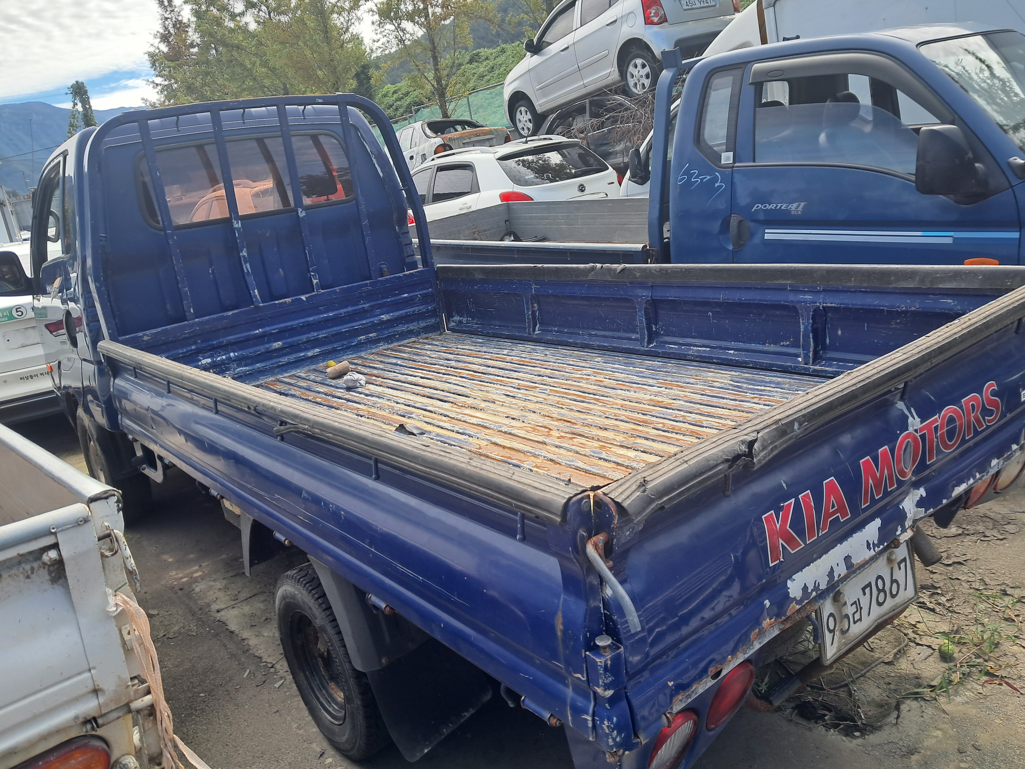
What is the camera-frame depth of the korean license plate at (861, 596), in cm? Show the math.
Edges: (907, 542), (824, 664)
True size parallel to the image plane ≈ 30.5 cm
Size in the image = sqrt((907 - 824)^2 + (664 - 542)^2) = 148 px
Focal length ≈ 800 px
Distance from the camera = focal length * true size / size in the image = 800 * 30.5 / 148 = 164.9 cm
